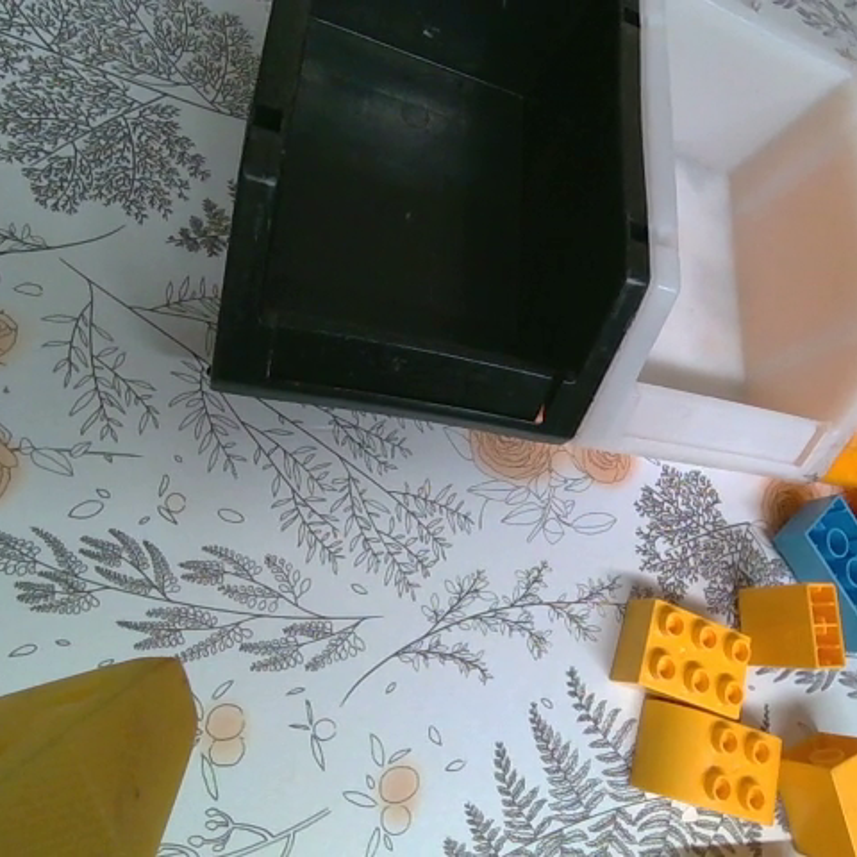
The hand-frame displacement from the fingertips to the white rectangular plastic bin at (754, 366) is 10.8 centimetres to the right, 4.6 centimetres down and 24.4 centimetres forward.
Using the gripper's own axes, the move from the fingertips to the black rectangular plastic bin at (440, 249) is 3.6 centimetres to the left, 1.6 centimetres up and 20.9 centimetres forward.
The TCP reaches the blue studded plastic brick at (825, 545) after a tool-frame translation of 12.9 centimetres to the right, 10.5 centimetres down and 18.1 centimetres forward.
